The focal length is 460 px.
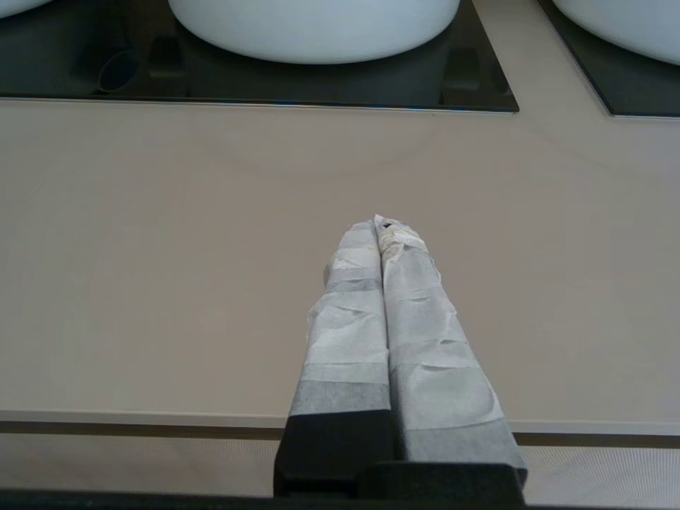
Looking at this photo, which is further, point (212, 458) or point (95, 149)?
point (95, 149)

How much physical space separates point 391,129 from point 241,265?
6.29 inches

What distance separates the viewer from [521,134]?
34.1cm

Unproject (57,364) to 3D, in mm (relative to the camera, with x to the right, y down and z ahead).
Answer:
(-136, 53, 218)

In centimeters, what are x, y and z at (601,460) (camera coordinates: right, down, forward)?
(11.9, 9.4, 20.4)

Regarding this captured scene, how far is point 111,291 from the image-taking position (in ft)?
0.80

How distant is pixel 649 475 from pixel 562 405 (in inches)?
2.12

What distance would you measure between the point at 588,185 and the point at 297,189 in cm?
19.7

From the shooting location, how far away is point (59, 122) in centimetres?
34.0

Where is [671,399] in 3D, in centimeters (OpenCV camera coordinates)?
(15.7, 6.9, 21.2)

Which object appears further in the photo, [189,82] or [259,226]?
[189,82]

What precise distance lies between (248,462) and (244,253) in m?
0.11

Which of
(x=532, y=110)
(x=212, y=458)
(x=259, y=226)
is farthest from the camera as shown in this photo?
(x=532, y=110)

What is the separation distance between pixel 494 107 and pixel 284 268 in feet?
0.73

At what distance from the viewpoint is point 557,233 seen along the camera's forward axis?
278 millimetres

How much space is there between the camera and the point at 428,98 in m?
0.37

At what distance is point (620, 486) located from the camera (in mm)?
211

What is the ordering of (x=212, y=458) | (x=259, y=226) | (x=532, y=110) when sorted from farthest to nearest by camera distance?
1. (x=532, y=110)
2. (x=259, y=226)
3. (x=212, y=458)

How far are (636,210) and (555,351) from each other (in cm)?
13.1

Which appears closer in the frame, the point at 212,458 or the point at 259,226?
the point at 212,458

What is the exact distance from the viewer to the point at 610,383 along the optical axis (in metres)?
0.22

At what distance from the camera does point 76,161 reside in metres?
0.31

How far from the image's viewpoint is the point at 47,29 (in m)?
0.44
